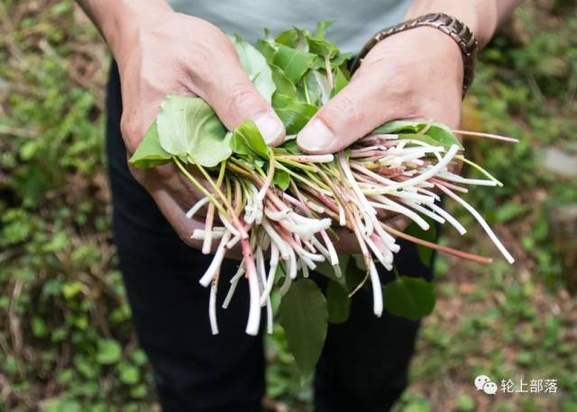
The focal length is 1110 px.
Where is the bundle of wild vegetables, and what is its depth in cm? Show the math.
Position in the image: (304, 184)
Opposite edges: (139, 149), (509, 254)
Apparent span = √((509 - 139)² + (254 - 149)²) = 385 px
Actual span ≈ 20.6 cm
Distance from the camera = focal length × actual span / apparent span = 1110 × 20.6 / 385 = 59.4 cm
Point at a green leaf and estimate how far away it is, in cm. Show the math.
Position in the image: (305, 323)
Opposite edges: (302, 279), (306, 377)
Apparent span = √((306 - 302)² + (377 - 279)²) = 98 px
Actual span ≈ 5.6 cm
Distance from the camera = focal length × actual span / apparent span = 1110 × 5.6 / 98 = 63.4 cm
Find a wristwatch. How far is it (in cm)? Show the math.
Position in the image: (444, 27)
Opposite edges: (374, 35), (478, 45)
Apparent span = √((478 - 374)² + (45 - 35)²) = 104 px
Actual span ≈ 6.1 cm
Distance from the camera = focal length × actual span / apparent span = 1110 × 6.1 / 104 = 65.1 cm
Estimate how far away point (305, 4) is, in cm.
68.5
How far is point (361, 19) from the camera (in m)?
0.700
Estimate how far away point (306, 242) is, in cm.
56.9
